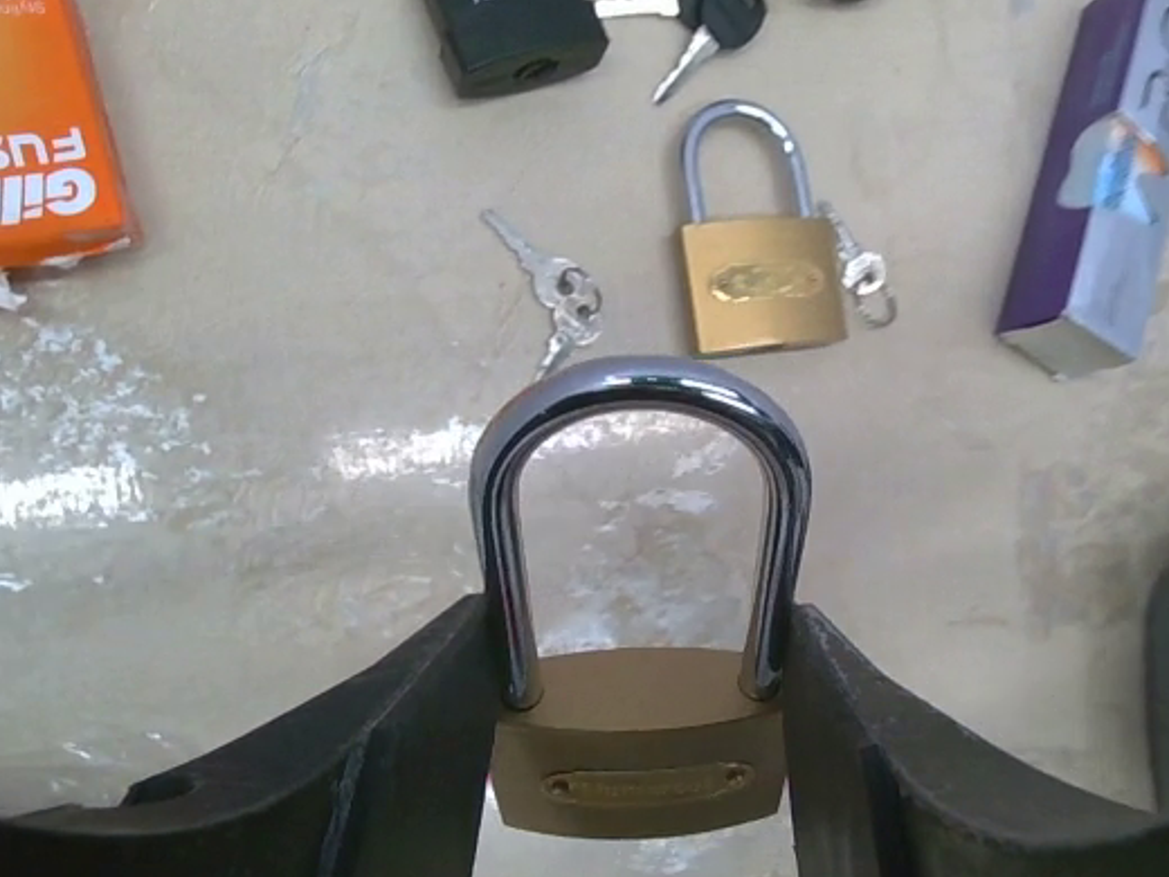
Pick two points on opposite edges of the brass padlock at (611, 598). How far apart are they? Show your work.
True span: about 4.7 cm
Opposite edges: (486, 598), (792, 598)
Span in the image = 792 - 486 = 306 px
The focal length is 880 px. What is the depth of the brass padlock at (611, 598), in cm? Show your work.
Distance from the camera = focal length * true span / span in the image = 880 * 4.7 / 306 = 13.5 cm
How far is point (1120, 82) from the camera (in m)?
0.393
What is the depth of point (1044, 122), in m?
0.425
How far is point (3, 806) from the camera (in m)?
0.252
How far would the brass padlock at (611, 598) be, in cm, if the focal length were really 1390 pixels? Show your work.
Distance from the camera = focal length * true span / span in the image = 1390 * 4.7 / 306 = 21.3 cm
